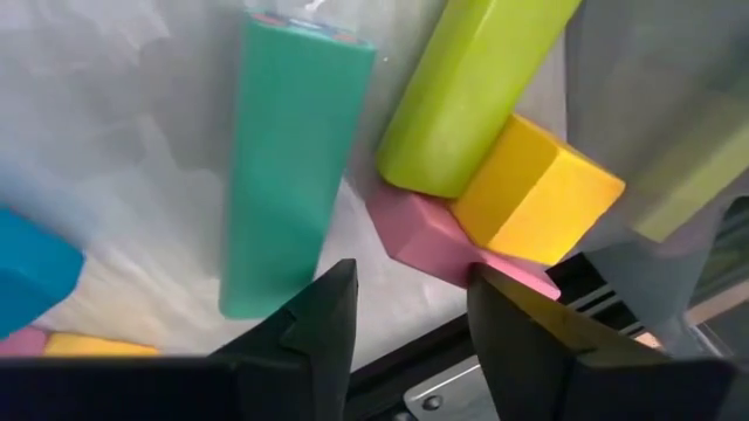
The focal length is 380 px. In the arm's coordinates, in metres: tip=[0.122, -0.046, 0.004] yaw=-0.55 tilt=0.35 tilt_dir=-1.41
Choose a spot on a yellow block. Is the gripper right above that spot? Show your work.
Yellow block: pixel (533, 192)
Where the gripper would land: (394, 234)
Gap right in the image ≈ 0.026 m
Gap up in the image ≈ 0.028 m
Image right, in the arm's axes = (cos(yaw), sin(yaw)) = (cos(-0.55), sin(-0.55)) = (0.853, -0.523)
Image up, in the arm's axes = (-sin(yaw), cos(yaw)) = (0.523, 0.853)
Move = gap right × image right + gap up × image up = 0.026 × (0.853, -0.523) + 0.028 × (0.523, 0.853) = (0.037, 0.010) m
Target = tip + move = (0.122, -0.046) + (0.037, 0.010) = (0.159, -0.036) m
Distance to move = √(0.037² + 0.010²) = 0.038 m
Lined up (within 0.02 m)? 0.038 ≥ 0.02, so no
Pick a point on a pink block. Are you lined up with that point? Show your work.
Pink block: pixel (427, 239)
Where the gripper would land: (394, 234)
Gap right in the image ≈ 0.002 m
Gap up in the image ≈ 0.015 m
Image right, in the arm's axes = (cos(yaw), sin(yaw)) = (cos(-0.55), sin(-0.55)) = (0.853, -0.523)
Image up, in the arm's axes = (-sin(yaw), cos(yaw)) = (0.523, 0.853)
Move = gap right × image right + gap up × image up = 0.002 × (0.853, -0.523) + 0.015 × (0.523, 0.853) = (0.010, 0.012) m
Target = tip + move = (0.122, -0.046) + (0.010, 0.012) = (0.132, -0.034) m
Distance to move = √(0.010² + 0.012²) = 0.016 m
Lined up (within 0.02 m)? 0.016 < 0.02, so yes
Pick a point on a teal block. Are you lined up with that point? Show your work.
Teal block: pixel (293, 164)
Where the gripper would land: (394, 234)
Gap right in the image ≈ -0.029 m
Gap up in the image ≈ 0.037 m
Image right, in the arm's axes = (cos(yaw), sin(yaw)) = (cos(-0.55), sin(-0.55)) = (0.853, -0.523)
Image up, in the arm's axes = (-sin(yaw), cos(yaw)) = (0.523, 0.853)
Move = gap right × image right + gap up × image up = -0.029 × (0.853, -0.523) + 0.037 × (0.523, 0.853) = (-0.005, 0.047) m
Target = tip + move = (0.122, -0.046) + (-0.005, 0.047) = (0.117, 0.001) m
Distance to move = √((-0.005)² + 0.047²) = 0.047 m
Lined up (within 0.02 m)? 0.047 ≥ 0.02, so no
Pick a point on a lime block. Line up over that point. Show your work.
Lime block: pixel (469, 95)
Where the gripper would land: (394, 234)
Gap right in the image ≈ 0.012 m
Gap up in the image ≈ 0.050 m
Image right, in the arm's axes = (cos(yaw), sin(yaw)) = (cos(-0.55), sin(-0.55)) = (0.853, -0.523)
Image up, in the arm's axes = (-sin(yaw), cos(yaw)) = (0.523, 0.853)
Move = gap right × image right + gap up × image up = 0.012 × (0.853, -0.523) + 0.050 × (0.523, 0.853) = (0.036, 0.036) m
Target = tip + move = (0.122, -0.046) + (0.036, 0.036) = (0.158, -0.010) m
Distance to move = √(0.036² + 0.036²) = 0.051 m
Lined up already (within 0.02 m)? 0.051 ≥ 0.02, so no
